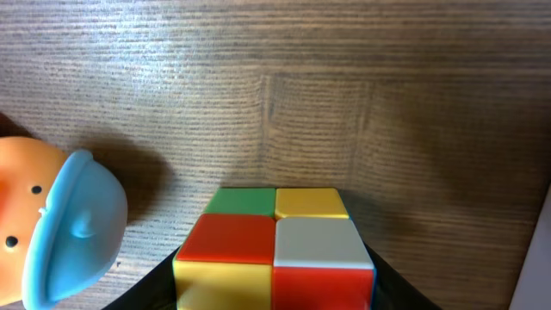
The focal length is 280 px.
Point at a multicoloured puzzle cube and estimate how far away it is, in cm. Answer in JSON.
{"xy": [272, 254], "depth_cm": 7.0}
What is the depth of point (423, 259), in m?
0.121
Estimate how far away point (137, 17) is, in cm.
10.3
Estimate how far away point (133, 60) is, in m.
0.107
